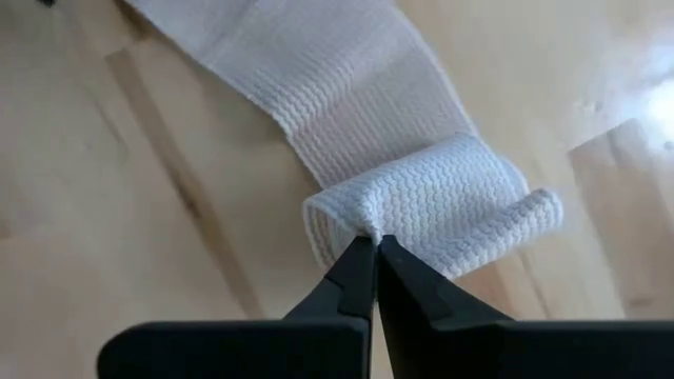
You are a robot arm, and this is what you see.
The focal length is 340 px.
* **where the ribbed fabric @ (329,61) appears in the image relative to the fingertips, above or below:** above
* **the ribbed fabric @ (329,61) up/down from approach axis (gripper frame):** 0.06 m up
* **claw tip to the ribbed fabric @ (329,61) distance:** 0.08 m
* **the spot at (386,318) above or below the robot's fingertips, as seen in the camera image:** below
